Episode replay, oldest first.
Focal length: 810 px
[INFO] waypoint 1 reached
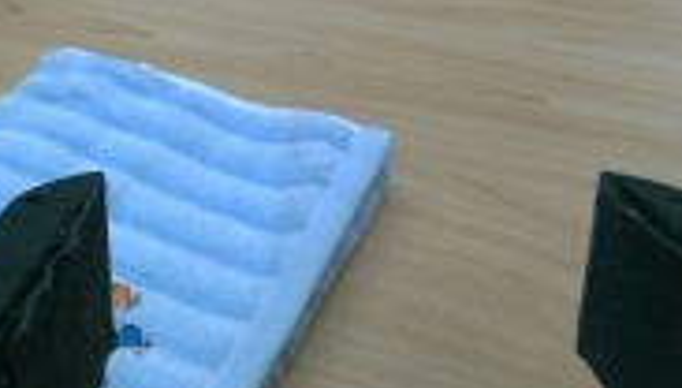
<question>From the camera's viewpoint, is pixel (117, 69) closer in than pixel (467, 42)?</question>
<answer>yes</answer>
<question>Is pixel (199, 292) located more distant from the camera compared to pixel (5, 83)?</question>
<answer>no</answer>
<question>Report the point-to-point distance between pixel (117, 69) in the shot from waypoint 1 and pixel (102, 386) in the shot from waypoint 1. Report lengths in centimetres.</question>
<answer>13.9 cm</answer>
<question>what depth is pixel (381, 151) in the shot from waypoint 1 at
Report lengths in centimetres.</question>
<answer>27.6 cm</answer>
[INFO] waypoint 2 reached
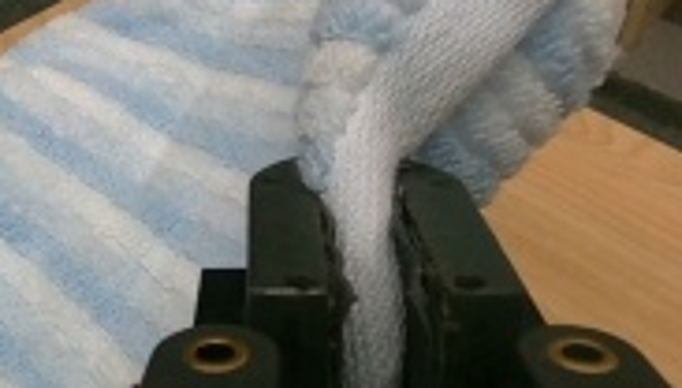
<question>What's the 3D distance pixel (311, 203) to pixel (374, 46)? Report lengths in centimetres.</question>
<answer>2.4 cm</answer>
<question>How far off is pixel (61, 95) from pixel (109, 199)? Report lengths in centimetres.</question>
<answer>3.5 cm</answer>
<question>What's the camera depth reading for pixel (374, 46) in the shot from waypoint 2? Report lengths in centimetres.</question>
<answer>10.5 cm</answer>
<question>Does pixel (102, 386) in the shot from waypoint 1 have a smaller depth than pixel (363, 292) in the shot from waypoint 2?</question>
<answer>no</answer>
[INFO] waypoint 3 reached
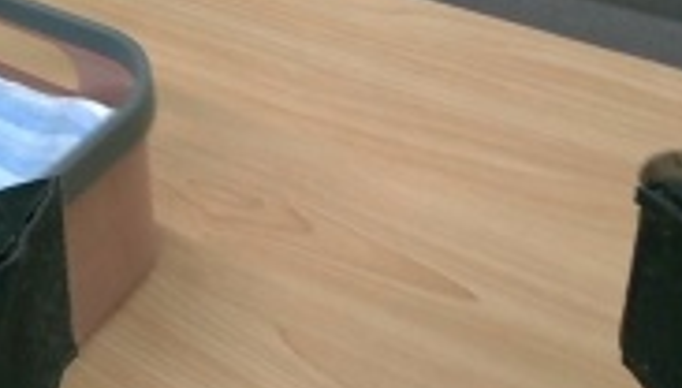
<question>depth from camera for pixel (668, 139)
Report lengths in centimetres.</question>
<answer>38.2 cm</answer>
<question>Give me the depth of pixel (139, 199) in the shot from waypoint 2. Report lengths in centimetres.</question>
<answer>14.0 cm</answer>
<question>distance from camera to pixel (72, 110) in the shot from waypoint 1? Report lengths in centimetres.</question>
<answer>29.9 cm</answer>
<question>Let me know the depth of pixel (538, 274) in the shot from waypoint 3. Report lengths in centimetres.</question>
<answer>32.3 cm</answer>
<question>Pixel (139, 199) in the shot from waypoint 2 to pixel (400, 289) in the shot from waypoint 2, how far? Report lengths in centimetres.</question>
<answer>6.6 cm</answer>
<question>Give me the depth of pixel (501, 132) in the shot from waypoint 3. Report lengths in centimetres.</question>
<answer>38.3 cm</answer>
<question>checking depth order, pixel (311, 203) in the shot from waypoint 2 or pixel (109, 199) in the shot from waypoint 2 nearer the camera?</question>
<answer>pixel (311, 203) in the shot from waypoint 2</answer>
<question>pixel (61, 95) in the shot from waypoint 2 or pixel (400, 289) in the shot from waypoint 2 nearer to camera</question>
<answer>pixel (400, 289) in the shot from waypoint 2</answer>
